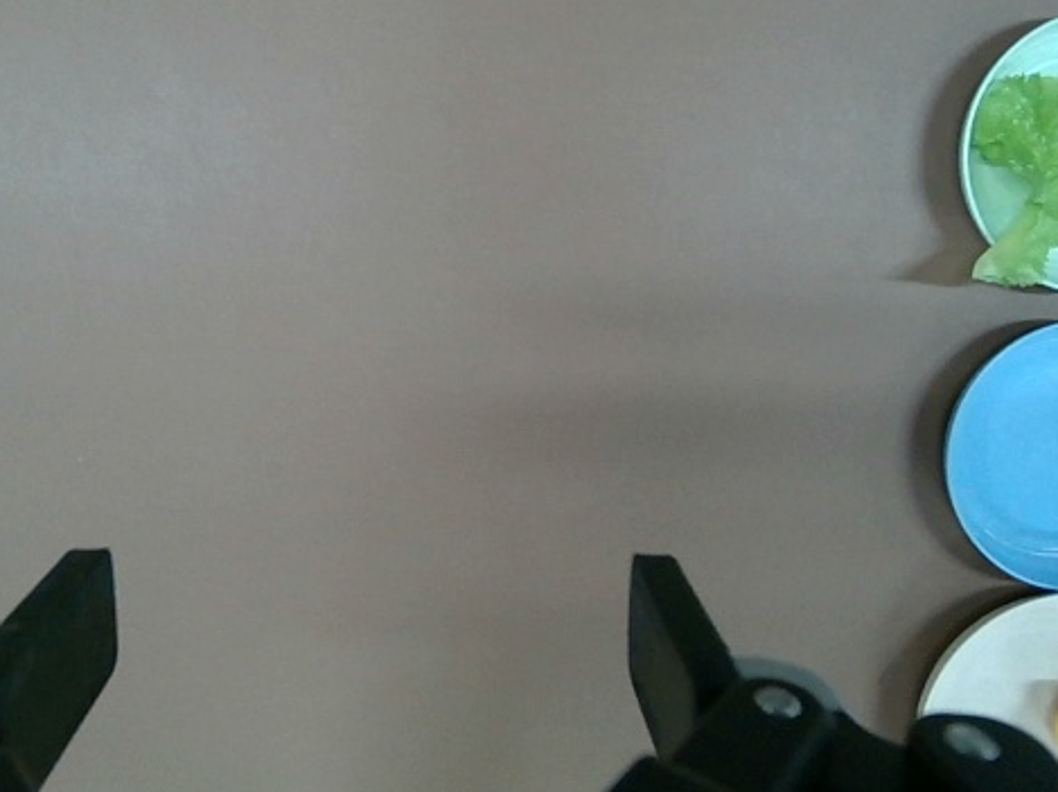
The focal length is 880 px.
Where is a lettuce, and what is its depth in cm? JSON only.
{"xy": [1043, 129], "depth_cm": 61.0}
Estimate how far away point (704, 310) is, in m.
0.634
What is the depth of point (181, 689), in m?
0.645
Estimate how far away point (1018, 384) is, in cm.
63.2
